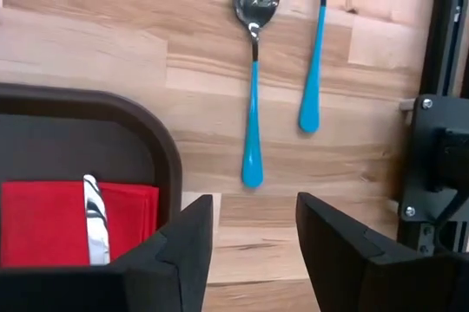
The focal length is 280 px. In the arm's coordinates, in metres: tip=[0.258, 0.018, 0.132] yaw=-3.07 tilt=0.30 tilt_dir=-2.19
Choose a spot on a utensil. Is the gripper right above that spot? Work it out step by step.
Utensil: at (309, 117)
Spot straight below the gripper: (207, 156)
Offset right in the image ~ 0.096 m
Offset up in the image ~ 0.035 m
Image right, in the arm's axes = (cos(yaw), sin(yaw)) = (cos(-3.07), sin(-3.07)) = (-0.997, -0.072)
Image up, in the arm's axes = (-sin(yaw), cos(yaw)) = (0.072, -0.997)
Move = offset right * image right + offset up * image up = 0.096 * (-0.997, -0.072) + 0.035 * (0.072, -0.997) = (-0.093, -0.042) m
Target = tip + move = (0.258, 0.018) + (-0.093, -0.042) = (0.165, -0.024) m
Length of the move = sqrt((-0.093)**2 + (-0.042)**2) = 0.102 m
Lined up (within 0.02 m)? 0.102 >= 0.02, so no
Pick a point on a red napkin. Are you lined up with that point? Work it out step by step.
Red napkin: at (44, 238)
Spot straight below the gripper: (207, 156)
Offset right in the image ~ -0.131 m
Offset up in the image ~ -0.061 m
Image right, in the arm's axes = (cos(yaw), sin(yaw)) = (cos(-3.07), sin(-3.07)) = (-0.997, -0.072)
Image up, in the arm's axes = (-sin(yaw), cos(yaw)) = (0.072, -0.997)
Move = offset right * image right + offset up * image up = -0.131 * (-0.997, -0.072) + (-0.061) * (0.072, -0.997) = (0.126, 0.070) m
Target = tip + move = (0.258, 0.018) + (0.126, 0.070) = (0.384, 0.088) m
Length of the move = sqrt(0.126**2 + 0.070**2) = 0.144 m
Lined up (within 0.02 m)? 0.144 >= 0.02, so no
